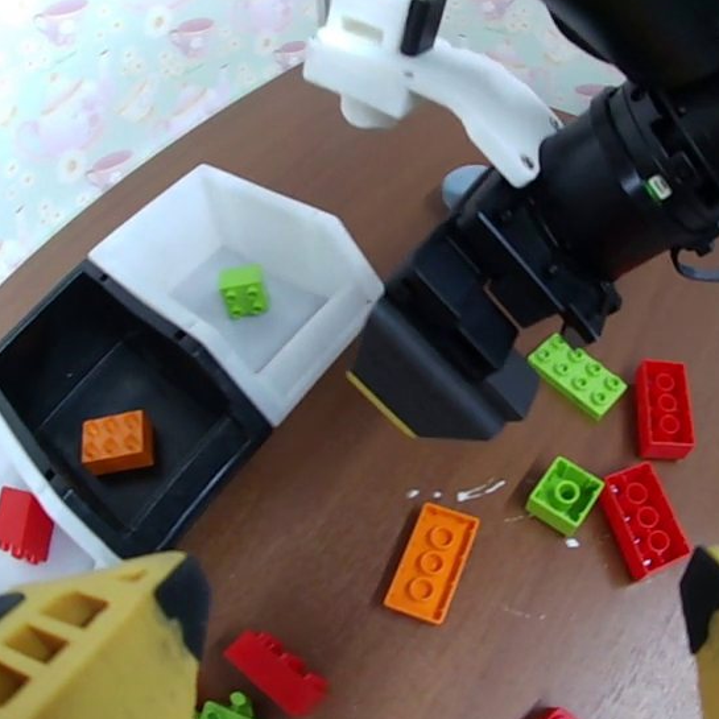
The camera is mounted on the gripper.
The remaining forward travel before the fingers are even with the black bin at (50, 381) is 8.5 in.
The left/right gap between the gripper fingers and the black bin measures 10.9 in to the left.
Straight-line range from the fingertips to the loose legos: 8.2 in.
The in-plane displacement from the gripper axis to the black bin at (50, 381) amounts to 10.9 in to the left and 3.9 in down.
